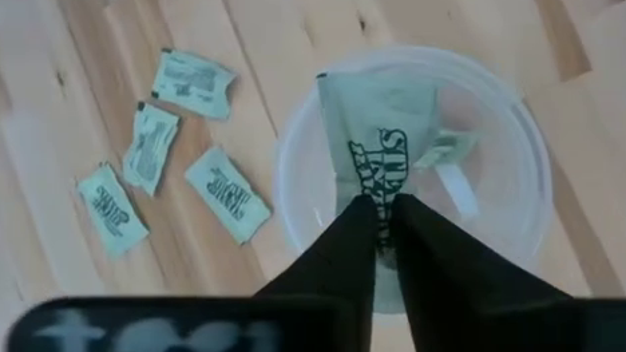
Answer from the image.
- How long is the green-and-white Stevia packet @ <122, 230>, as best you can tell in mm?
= 59
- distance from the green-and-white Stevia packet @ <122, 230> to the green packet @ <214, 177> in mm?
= 89
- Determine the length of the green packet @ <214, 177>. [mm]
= 59
